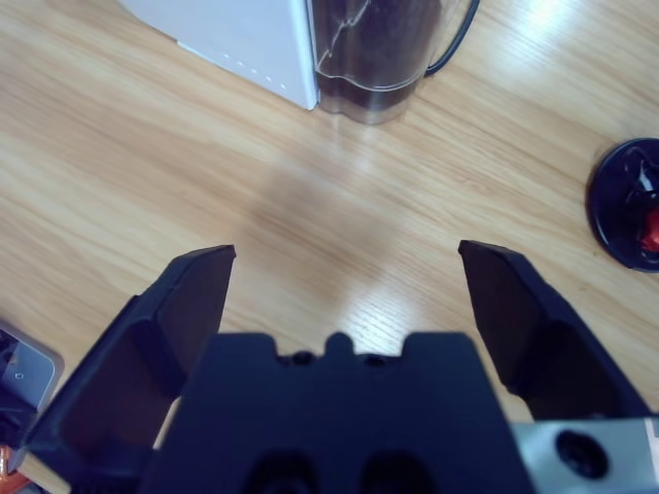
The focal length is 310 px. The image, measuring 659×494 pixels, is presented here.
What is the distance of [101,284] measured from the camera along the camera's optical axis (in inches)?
9.45

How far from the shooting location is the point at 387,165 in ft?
0.803

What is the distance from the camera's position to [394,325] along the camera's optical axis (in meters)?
0.243

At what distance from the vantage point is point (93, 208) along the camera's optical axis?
0.791 ft

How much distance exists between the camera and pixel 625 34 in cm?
24.7

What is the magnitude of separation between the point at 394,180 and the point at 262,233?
4.48 inches

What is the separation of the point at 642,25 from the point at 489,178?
202 mm

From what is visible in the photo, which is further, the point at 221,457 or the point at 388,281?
the point at 388,281

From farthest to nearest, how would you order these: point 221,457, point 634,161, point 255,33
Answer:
point 634,161 → point 255,33 → point 221,457

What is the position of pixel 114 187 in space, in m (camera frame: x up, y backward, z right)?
(0.059, -0.241, -0.177)

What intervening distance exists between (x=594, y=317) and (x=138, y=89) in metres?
0.411

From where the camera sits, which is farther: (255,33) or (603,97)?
(603,97)

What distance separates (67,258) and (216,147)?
148 millimetres

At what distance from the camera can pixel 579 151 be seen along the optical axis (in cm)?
24.6

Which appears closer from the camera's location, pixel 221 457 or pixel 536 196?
pixel 221 457

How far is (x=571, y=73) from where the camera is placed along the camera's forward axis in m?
0.247

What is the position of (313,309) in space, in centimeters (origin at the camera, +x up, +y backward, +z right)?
(-3.8, -24.2, -1.9)

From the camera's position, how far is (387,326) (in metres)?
0.243

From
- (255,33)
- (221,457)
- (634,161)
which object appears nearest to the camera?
(221,457)

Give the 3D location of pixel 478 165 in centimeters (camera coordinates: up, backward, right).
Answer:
(7.7, -24.5, 11.3)

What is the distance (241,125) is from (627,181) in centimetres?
31.0

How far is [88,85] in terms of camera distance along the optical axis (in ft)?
0.796

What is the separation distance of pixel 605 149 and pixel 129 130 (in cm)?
38.7
